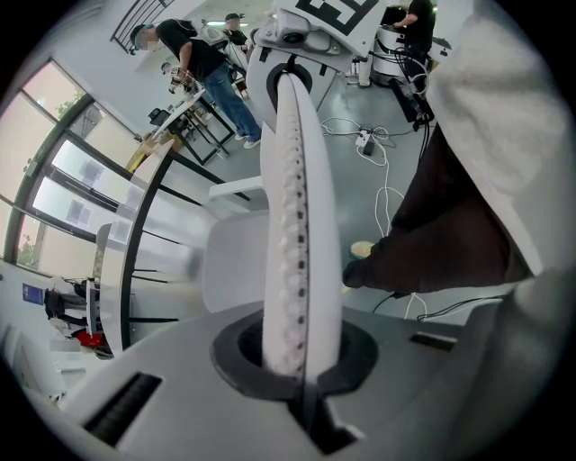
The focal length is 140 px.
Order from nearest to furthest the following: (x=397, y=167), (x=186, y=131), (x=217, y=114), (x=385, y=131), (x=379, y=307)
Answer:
1. (x=379, y=307)
2. (x=397, y=167)
3. (x=385, y=131)
4. (x=217, y=114)
5. (x=186, y=131)

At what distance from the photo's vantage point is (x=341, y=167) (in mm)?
1036

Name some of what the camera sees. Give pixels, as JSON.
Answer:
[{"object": "backrest", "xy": [301, 208]}]

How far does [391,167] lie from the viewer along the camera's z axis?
0.906 m

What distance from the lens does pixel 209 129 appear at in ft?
6.891

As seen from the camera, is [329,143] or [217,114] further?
[217,114]

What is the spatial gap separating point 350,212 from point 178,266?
1.712 metres

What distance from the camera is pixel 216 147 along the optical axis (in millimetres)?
1642

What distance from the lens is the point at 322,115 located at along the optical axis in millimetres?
1318

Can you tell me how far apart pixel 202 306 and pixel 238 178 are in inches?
49.84

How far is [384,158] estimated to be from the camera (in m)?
0.944

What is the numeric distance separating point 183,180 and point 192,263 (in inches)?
52.47

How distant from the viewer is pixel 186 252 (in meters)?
1.222

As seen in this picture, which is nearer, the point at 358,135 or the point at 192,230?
the point at 358,135

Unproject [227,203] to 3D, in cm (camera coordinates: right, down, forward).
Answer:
(-58.5, -25.5, 125.1)

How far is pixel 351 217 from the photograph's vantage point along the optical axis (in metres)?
0.899

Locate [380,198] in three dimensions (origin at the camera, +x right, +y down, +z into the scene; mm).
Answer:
(678, -231, 870)

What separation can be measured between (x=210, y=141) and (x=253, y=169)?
126.5 centimetres
